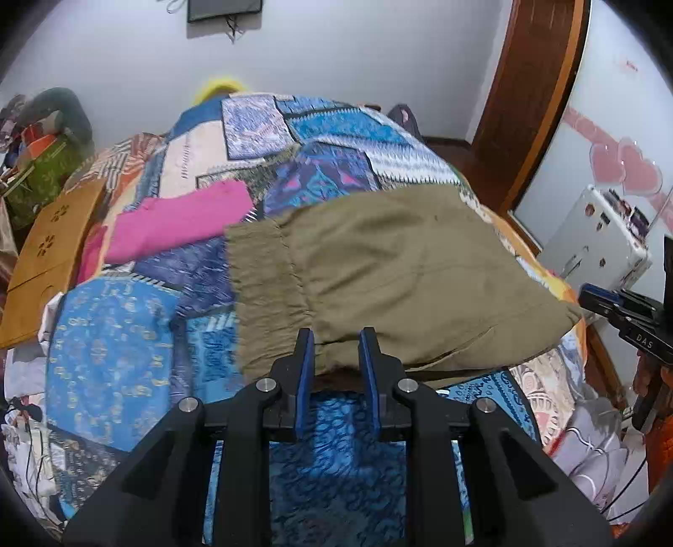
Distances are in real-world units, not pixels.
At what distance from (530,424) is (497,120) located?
241.8 cm

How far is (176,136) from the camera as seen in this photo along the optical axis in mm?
548

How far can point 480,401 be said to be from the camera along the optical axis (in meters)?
0.067

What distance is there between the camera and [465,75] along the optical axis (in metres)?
1.493

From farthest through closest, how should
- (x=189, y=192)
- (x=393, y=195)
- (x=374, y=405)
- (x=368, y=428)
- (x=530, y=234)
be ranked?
(x=530, y=234) → (x=189, y=192) → (x=393, y=195) → (x=368, y=428) → (x=374, y=405)

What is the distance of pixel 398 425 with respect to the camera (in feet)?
0.215

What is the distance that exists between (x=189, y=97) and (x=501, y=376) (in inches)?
67.16

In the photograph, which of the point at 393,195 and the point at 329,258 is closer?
the point at 329,258

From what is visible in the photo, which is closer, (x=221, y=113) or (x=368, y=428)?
(x=368, y=428)

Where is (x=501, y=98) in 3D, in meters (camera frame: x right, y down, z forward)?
(1.392, -1.467, 1.496)

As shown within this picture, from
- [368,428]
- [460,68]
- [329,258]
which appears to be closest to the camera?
[368,428]

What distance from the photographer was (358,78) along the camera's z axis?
4.452 ft

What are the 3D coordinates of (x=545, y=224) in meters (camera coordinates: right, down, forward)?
(1.147, -0.258, 1.073)

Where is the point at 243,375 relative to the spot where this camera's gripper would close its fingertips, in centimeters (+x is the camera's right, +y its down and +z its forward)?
(-6.1, 3.2, 1.9)

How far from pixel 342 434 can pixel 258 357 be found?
0.072 metres

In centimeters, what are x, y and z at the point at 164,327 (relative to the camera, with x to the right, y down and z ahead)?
(-18.9, 6.1, 23.2)

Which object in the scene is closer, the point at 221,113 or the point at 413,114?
the point at 221,113

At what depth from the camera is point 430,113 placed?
68.80 inches

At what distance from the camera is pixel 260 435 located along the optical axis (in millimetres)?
58

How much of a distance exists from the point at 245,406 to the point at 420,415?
52mm

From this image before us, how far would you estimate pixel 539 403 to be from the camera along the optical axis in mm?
138

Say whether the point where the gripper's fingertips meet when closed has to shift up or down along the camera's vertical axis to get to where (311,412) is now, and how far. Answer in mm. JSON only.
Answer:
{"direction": "down", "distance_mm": 59}

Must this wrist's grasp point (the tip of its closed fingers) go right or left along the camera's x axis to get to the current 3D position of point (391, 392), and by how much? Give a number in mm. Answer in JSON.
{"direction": "right", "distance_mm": 18}

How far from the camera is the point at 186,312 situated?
22.5 cm

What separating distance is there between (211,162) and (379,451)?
0.595 metres

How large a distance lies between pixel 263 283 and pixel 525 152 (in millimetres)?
2254

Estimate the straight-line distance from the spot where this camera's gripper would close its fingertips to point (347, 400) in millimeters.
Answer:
57
